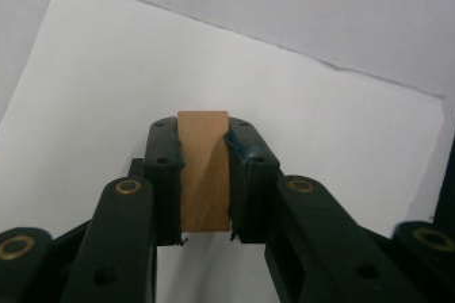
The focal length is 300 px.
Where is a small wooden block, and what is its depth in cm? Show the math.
Location: (202, 125)
Opposite edges: (202, 111), (205, 230)
Span in pixels = sqrt((205 - 202)^2 + (230 - 111)^2) = 119 px
True span ≈ 4.0 cm
Distance from the camera = focal length * true span / span in pixels = 300 * 4.0 / 119 = 10.1 cm
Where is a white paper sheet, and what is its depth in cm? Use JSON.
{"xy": [129, 64], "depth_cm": 11.1}
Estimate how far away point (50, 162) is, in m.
0.11
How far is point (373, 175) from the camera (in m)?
0.11
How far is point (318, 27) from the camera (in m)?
0.11
